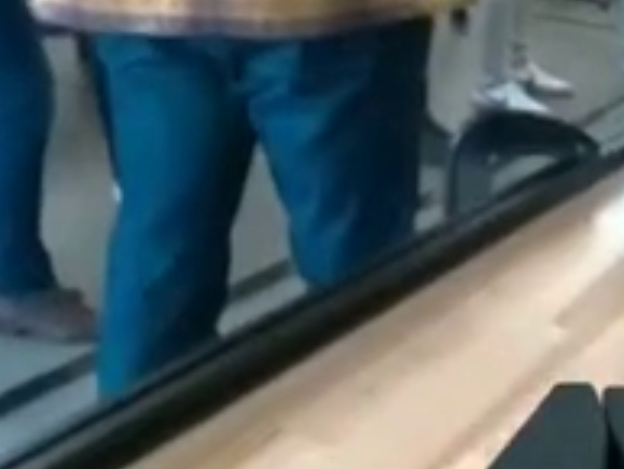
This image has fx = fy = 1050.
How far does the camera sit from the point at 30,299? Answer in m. around 2.4 meters
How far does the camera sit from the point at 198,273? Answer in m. around 1.4 meters
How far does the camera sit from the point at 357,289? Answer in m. around 0.5 meters
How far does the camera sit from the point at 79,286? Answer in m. around 2.5 meters
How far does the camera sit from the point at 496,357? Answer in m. around 0.5 meters
